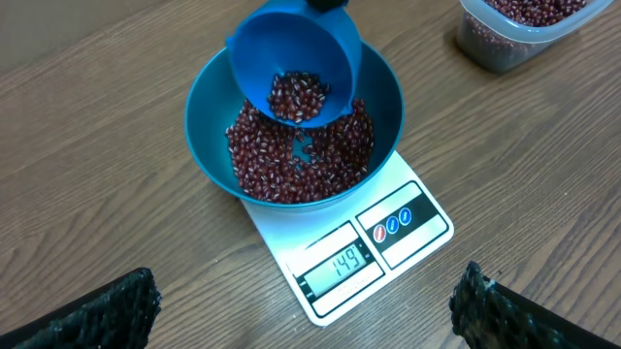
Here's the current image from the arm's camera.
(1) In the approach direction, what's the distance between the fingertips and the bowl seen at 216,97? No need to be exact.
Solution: approximately 8 inches
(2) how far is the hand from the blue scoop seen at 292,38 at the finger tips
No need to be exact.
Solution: approximately 6 inches
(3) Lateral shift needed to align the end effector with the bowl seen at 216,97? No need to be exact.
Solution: left by 3 inches
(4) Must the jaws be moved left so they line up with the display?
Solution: nope
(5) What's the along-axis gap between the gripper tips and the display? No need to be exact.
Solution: approximately 6 inches
